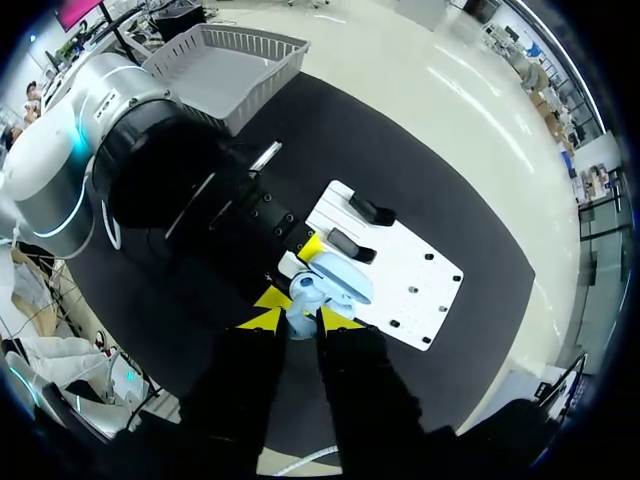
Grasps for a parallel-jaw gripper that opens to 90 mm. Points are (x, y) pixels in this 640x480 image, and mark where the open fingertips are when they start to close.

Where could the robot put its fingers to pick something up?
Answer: [[358, 229], [365, 195]]

